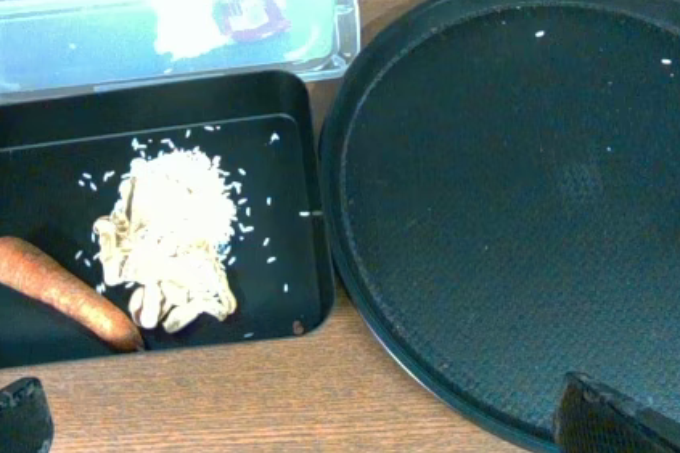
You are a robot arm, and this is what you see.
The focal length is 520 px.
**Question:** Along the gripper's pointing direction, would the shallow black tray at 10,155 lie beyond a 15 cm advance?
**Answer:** Yes

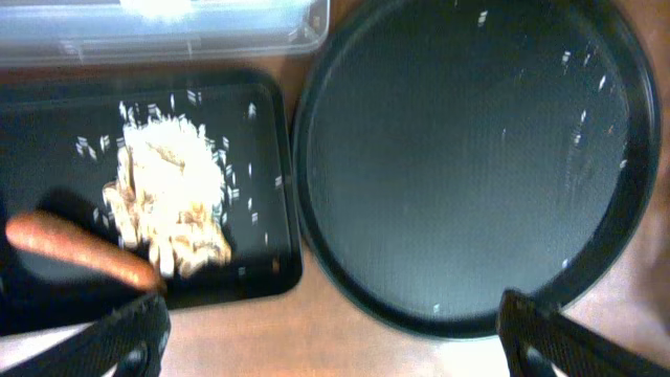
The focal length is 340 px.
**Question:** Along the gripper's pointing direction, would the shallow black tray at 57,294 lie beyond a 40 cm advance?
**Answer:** No

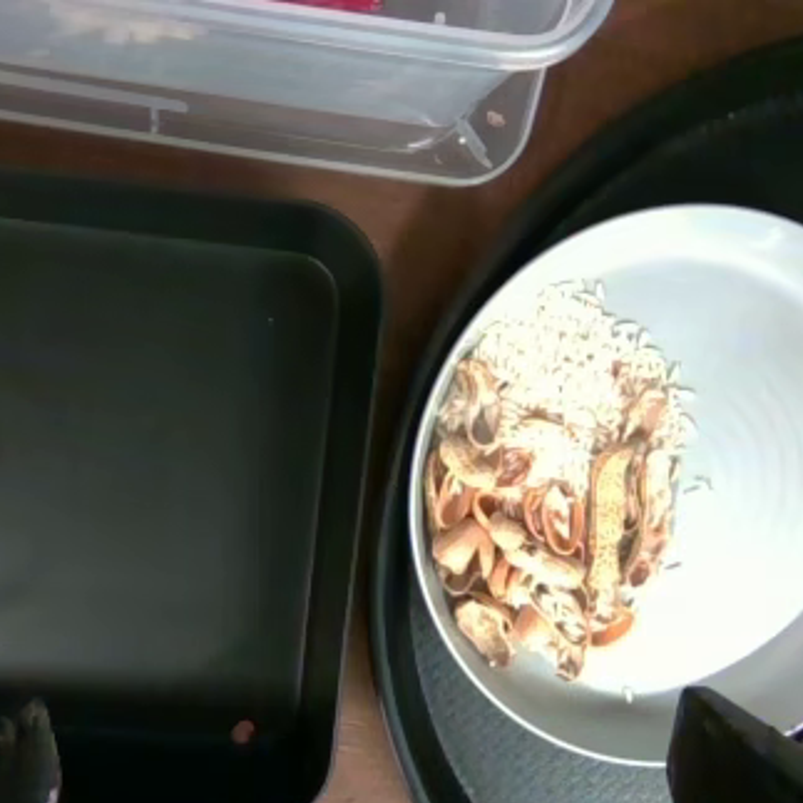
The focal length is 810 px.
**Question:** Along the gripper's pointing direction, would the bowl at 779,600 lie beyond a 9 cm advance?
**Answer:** Yes

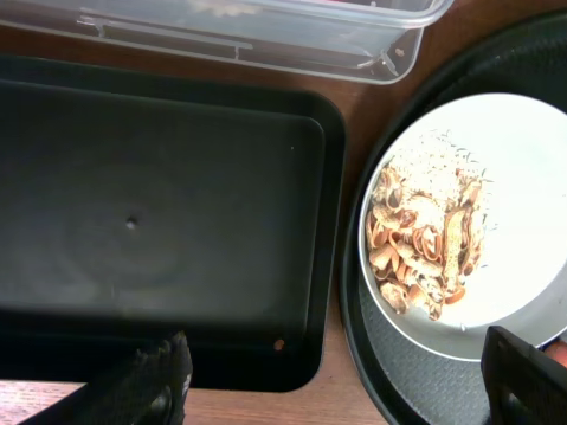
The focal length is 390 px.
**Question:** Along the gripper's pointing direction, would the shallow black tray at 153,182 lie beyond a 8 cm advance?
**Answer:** Yes

